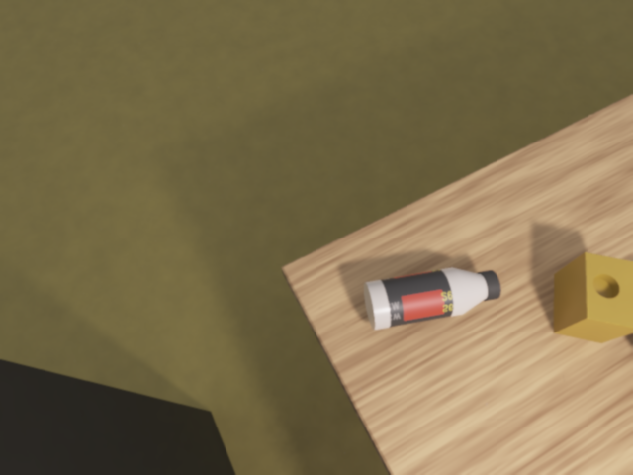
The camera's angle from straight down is 25°.
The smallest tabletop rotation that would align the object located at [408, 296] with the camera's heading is 82°.
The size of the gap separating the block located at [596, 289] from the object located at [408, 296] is 6.5 cm.
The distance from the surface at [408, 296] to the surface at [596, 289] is 17.8 cm.
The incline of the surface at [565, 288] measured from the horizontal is 90°.
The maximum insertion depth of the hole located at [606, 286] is 1.1 cm.
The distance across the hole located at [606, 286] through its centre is 2.4 cm.
